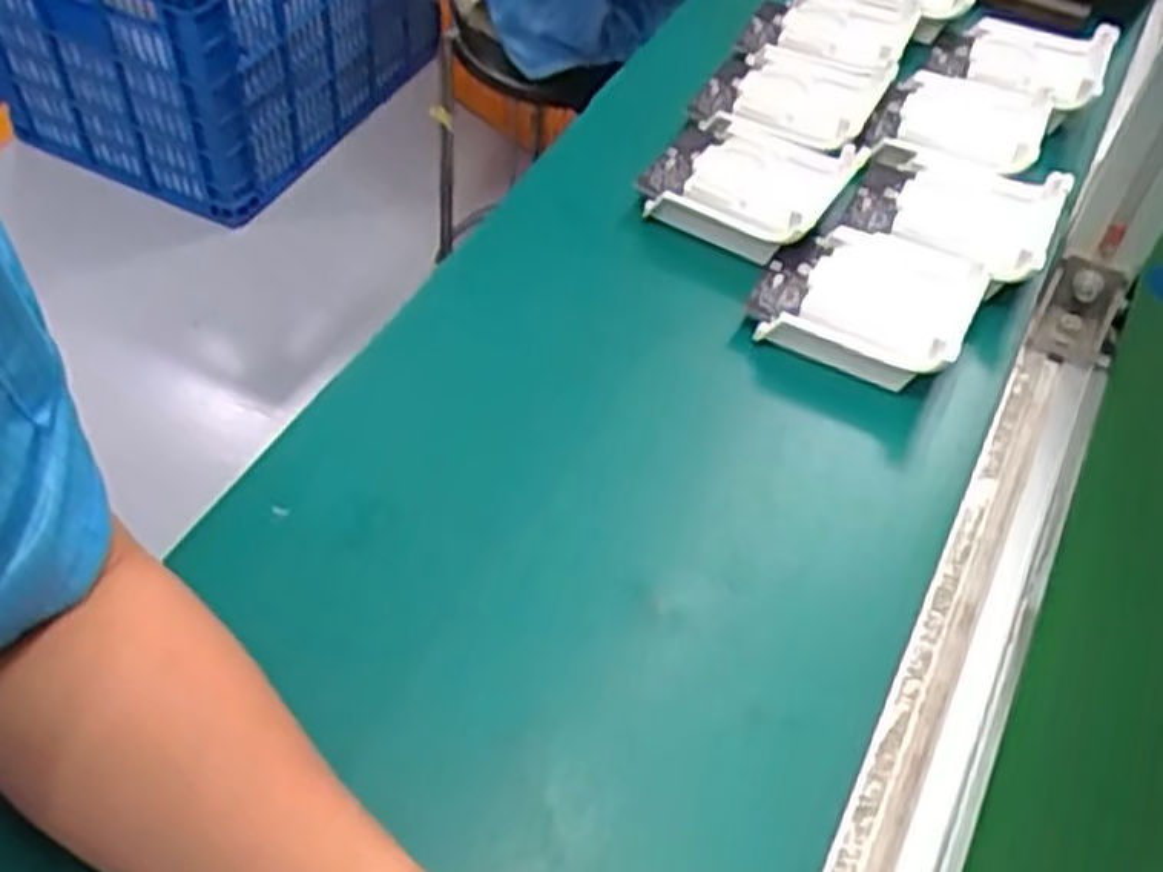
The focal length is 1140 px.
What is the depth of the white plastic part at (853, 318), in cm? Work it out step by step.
Endpoints: (767, 268), (964, 342)
Physical span ≈ 11.2 cm
Span in pixels = √((964 - 767)² + (342 - 268)²) = 210 px
Depth = focal length · physical span / span in pixels = 1140 · 11.2 / 210 = 60.8 cm
